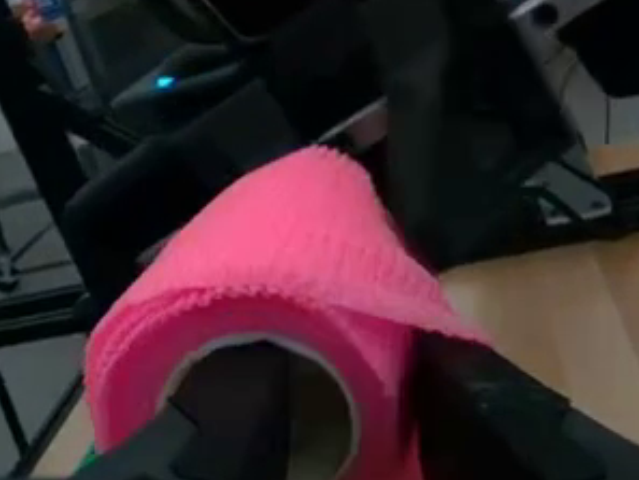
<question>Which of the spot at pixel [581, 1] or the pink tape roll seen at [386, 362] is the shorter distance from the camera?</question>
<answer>The pink tape roll seen at [386, 362] is nearer the lens.</answer>
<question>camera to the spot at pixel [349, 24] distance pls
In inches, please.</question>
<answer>That's 7.4 in.</answer>
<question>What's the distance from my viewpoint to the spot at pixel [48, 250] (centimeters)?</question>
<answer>The camera is 313.2 cm from the spot at pixel [48, 250].</answer>
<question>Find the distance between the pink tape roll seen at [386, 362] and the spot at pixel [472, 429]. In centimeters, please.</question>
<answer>About 2.0 cm, straight-line.</answer>
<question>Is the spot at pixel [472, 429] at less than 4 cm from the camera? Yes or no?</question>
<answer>No</answer>
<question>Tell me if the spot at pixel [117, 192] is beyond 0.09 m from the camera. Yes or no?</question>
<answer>Yes</answer>
